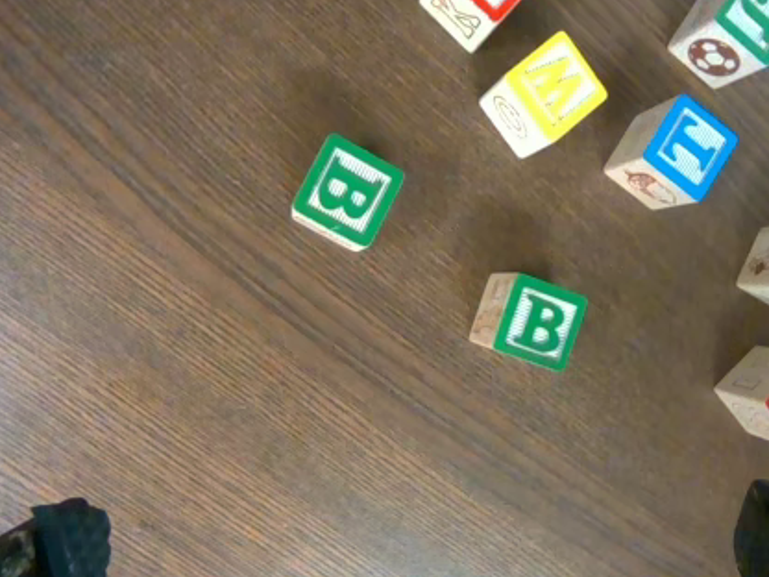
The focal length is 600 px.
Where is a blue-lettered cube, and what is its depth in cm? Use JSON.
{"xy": [675, 148], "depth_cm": 22.5}
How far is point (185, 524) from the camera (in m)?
0.232
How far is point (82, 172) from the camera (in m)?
0.218
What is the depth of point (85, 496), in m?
0.224
